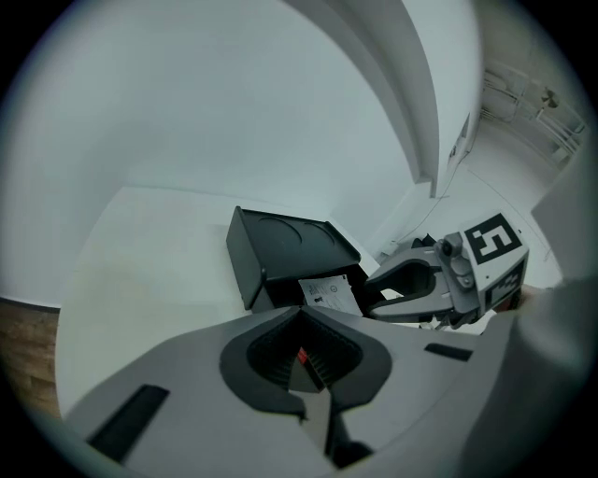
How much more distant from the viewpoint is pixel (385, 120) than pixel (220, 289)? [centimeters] 27.3cm
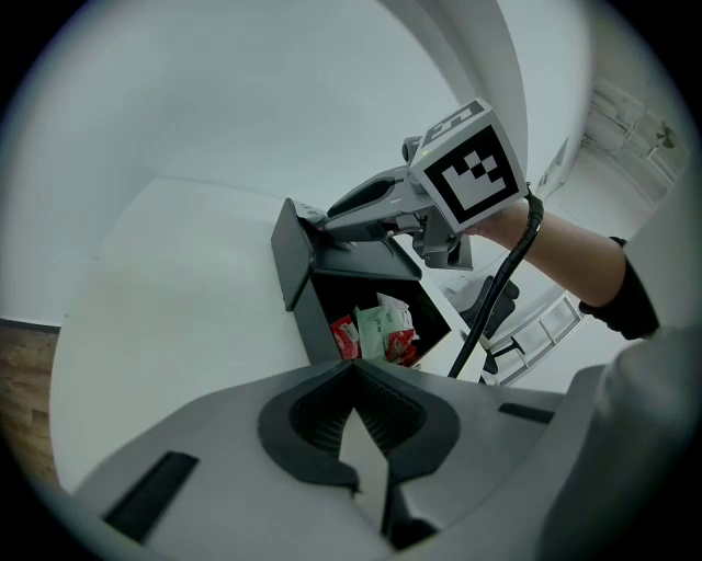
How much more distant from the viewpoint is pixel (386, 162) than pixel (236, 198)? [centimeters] 15.2cm
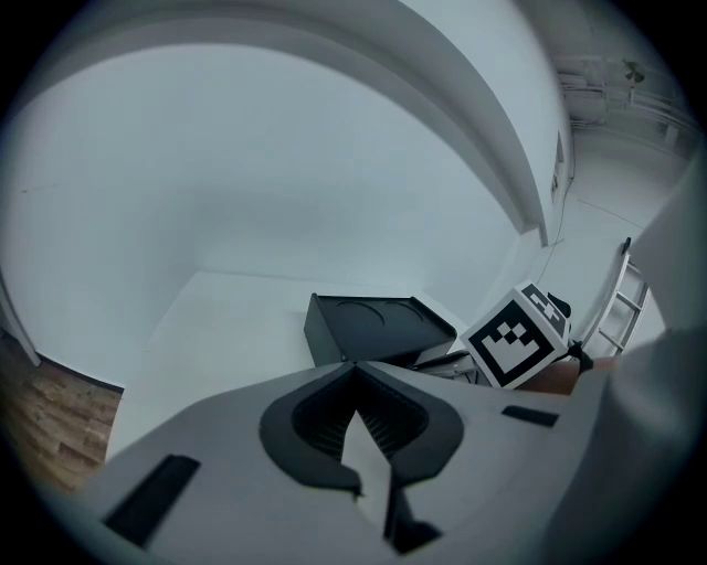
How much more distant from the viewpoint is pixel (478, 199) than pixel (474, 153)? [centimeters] 11.8cm
